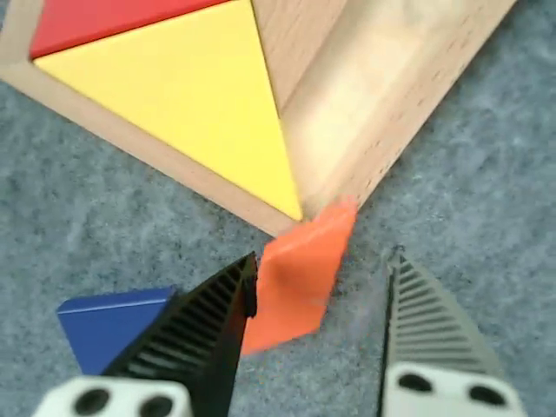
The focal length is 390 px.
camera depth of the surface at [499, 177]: 127 millimeters
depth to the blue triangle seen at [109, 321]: 150 millimeters
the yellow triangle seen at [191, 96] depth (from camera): 119 millimeters
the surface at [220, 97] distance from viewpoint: 118 millimeters
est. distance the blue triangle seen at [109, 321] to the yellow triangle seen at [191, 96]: 91 millimeters
